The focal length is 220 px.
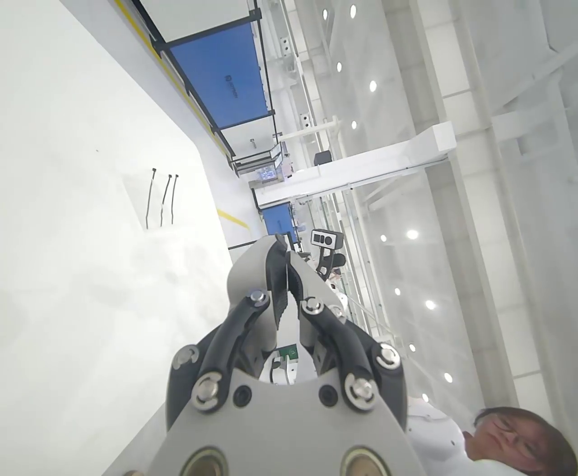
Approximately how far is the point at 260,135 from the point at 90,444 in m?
4.10

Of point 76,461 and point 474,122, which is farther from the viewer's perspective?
point 474,122

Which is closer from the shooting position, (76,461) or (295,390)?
(295,390)

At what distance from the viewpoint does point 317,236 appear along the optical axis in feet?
1.41

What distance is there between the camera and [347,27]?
3.80 m

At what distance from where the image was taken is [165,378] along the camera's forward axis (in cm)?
28.7

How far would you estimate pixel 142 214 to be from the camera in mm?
342

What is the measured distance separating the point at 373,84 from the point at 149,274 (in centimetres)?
489.3

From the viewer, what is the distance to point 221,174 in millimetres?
3038

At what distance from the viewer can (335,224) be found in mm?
5531

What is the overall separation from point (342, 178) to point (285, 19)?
3301 mm

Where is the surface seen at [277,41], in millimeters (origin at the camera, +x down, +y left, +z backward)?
(-4122, 158, -3929)

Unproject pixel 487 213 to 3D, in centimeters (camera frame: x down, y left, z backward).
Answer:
(-46.4, -248.2, -245.7)

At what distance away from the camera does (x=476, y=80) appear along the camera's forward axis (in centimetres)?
232.8

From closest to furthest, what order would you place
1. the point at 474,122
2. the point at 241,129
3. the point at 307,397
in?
the point at 307,397, the point at 474,122, the point at 241,129

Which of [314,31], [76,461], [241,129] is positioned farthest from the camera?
[314,31]

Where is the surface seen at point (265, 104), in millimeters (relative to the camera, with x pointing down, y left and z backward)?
(-2097, 280, -2880)

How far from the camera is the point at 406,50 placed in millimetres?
2975

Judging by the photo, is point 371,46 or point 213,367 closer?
point 213,367

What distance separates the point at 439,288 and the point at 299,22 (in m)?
6.03

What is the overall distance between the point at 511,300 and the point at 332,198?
3.90 metres

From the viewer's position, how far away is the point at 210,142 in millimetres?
2887

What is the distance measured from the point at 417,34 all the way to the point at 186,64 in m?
3.13
